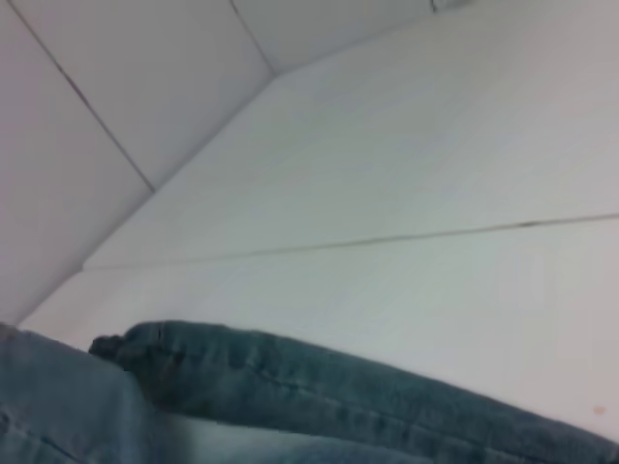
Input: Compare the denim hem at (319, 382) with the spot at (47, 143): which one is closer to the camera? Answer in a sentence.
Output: When the denim hem at (319, 382) and the spot at (47, 143) are compared by distance to the camera, the closer is the denim hem at (319, 382).
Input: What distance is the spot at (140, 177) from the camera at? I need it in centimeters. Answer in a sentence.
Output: The camera sees the spot at (140, 177) at a depth of 101 cm.
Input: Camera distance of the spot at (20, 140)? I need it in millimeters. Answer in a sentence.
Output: In camera coordinates, the spot at (20, 140) has a depth of 866 mm.
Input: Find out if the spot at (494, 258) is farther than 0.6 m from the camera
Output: no
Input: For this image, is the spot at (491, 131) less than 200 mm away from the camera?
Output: no
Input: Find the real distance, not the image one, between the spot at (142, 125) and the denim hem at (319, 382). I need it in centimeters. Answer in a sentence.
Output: Between the spot at (142, 125) and the denim hem at (319, 382), the distance is 74 cm.
